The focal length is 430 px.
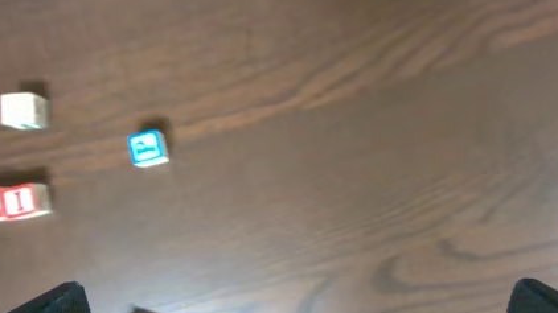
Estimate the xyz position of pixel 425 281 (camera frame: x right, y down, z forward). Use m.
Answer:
(0.156, 0.134, 0.453)

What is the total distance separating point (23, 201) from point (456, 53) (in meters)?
0.482

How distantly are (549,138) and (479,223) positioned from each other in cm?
12.9

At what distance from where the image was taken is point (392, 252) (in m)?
0.455

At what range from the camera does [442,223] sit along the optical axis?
1.508ft

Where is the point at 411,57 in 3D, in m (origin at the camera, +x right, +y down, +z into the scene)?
(0.150, -0.112, 0.478)

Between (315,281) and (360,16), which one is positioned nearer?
(315,281)

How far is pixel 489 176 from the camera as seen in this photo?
466mm

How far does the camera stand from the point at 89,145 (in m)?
0.459

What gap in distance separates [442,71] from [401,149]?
0.102 meters

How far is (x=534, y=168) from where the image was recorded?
469 mm

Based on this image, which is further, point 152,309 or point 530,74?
point 530,74

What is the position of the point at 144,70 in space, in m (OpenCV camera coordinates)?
(-0.145, -0.093, 0.469)

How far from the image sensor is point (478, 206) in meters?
0.463

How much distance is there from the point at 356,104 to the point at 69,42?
31.9 centimetres

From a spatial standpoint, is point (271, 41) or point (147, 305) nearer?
point (147, 305)

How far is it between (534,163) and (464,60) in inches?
5.50

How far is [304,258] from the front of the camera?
45.2 centimetres

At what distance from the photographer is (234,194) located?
45.8 cm

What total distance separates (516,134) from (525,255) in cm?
13.5

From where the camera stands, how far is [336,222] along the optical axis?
0.457 meters
